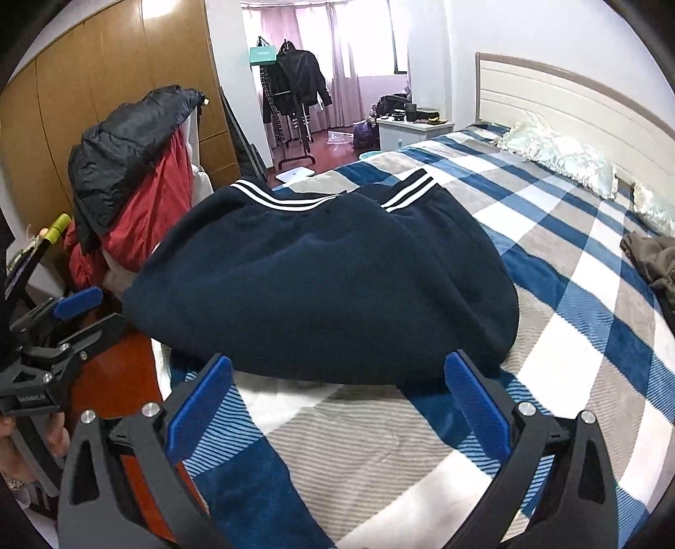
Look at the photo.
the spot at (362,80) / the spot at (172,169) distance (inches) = 146.2
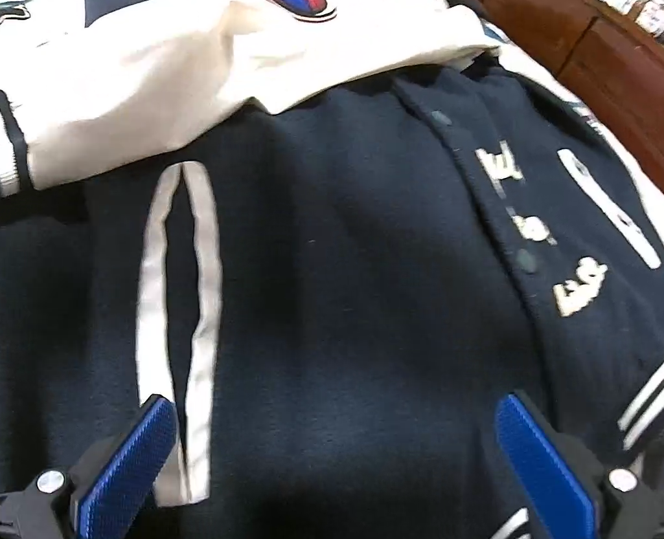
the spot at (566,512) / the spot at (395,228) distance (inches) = 5.3
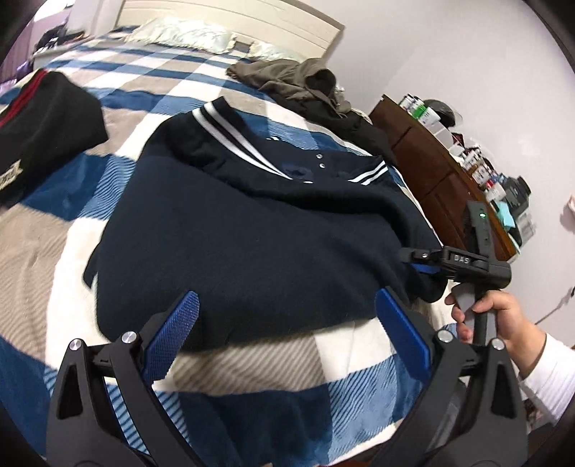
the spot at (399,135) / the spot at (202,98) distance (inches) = 44.0
